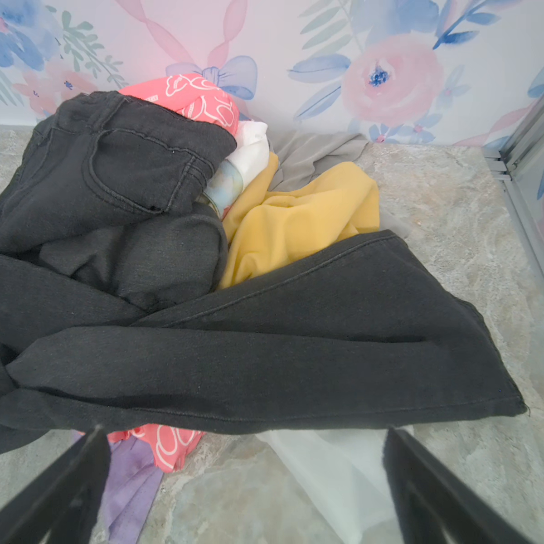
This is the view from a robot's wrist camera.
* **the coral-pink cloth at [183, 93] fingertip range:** 0.337 m
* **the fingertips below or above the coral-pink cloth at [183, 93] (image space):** below
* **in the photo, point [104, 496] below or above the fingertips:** below
